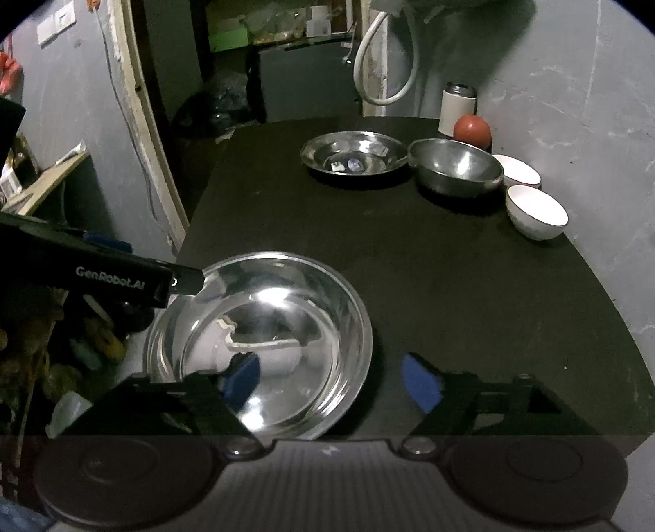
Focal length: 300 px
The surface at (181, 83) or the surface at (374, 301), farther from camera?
surface at (181, 83)
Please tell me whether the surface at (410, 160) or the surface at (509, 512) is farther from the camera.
surface at (410, 160)
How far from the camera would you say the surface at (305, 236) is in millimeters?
323
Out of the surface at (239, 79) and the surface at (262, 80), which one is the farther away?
surface at (239, 79)
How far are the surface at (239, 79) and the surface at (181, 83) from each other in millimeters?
390
